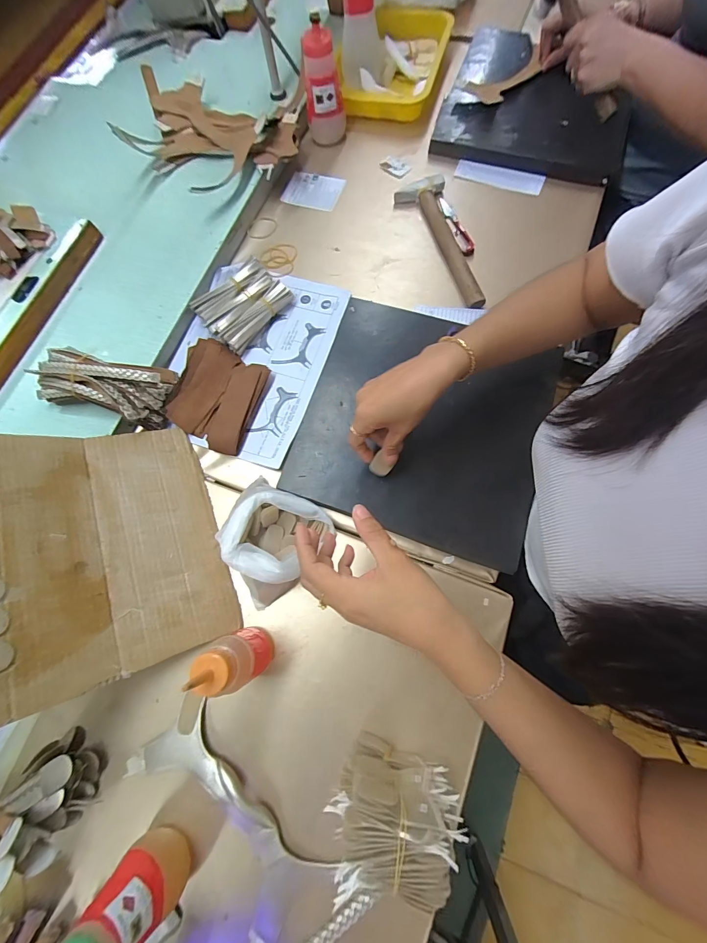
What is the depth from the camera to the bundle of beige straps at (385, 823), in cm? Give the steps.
Edges: (380, 737), (380, 895)
Real span across the view ≈ 14.3 cm
Span in pixels = 895 − 737 = 158 px
Focal length ≈ 350 px
Distance from the camera = focal length × real span / span in pixels = 350 × 14.3 / 158 = 31.7 cm
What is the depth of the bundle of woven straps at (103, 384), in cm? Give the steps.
Edges: (28, 370), (168, 402)
Real span across the view ≈ 19.1 cm
Span in pixels = √((168 − 28)² + (402 − 370)²) = 144 px
Distance from the camera = focal length × real span / span in pixels = 350 × 19.1 / 144 = 46.4 cm
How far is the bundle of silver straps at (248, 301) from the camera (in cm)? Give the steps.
Edges: (272, 274), (211, 337)
Real span across the view ≈ 13.1 cm
Span in pixels = √((272 − 211)² + (337 − 274)²) = 88 px
Distance from the camera = focal length × real span / span in pixels = 350 × 13.1 / 88 = 52.1 cm
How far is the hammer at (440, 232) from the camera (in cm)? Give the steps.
Edges: (425, 177), (471, 308)
Real span across the view ≈ 21.3 cm
Span in pixels = √((471 − 425)² + (308 − 177)²) = 139 px
Distance from the camera = focal length × real span / span in pixels = 350 × 21.3 / 139 = 53.6 cm
